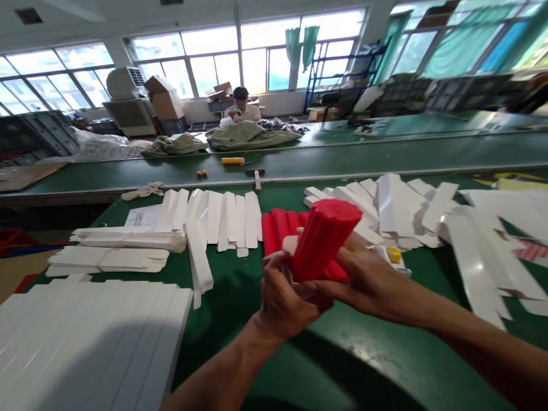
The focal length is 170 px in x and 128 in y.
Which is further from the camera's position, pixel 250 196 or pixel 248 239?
pixel 250 196

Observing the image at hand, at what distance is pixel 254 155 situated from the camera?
1.415 m

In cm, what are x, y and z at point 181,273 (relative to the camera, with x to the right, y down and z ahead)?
(-29.5, 28.9, 52.2)

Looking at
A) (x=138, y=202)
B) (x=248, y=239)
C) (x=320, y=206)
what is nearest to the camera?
(x=320, y=206)

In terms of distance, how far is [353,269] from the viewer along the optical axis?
0.209m

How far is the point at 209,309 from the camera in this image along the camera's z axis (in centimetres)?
45.7

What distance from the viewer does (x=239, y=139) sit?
1.457 m

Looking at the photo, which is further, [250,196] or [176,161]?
[176,161]

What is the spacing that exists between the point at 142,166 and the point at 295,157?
1.350 metres

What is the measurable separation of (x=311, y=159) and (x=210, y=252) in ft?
4.605

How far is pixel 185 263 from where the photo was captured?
1.846 feet

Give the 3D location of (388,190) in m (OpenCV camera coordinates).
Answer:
(0.421, -0.076, 0.764)

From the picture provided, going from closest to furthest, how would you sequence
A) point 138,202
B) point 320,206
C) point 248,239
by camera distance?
point 320,206, point 248,239, point 138,202

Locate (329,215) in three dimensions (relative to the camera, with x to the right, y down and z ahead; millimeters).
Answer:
(42, 10, 150)

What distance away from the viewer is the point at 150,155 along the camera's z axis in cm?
138.2

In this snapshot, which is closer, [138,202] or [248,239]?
[248,239]

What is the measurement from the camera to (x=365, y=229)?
70.6 cm

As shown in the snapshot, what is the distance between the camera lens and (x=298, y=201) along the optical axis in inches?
34.73

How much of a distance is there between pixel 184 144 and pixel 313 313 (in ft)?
5.195

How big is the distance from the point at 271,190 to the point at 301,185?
18.8 centimetres

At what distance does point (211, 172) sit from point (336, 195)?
2.707 ft

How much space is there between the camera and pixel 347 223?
152 millimetres

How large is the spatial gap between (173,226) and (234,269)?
13.42 inches
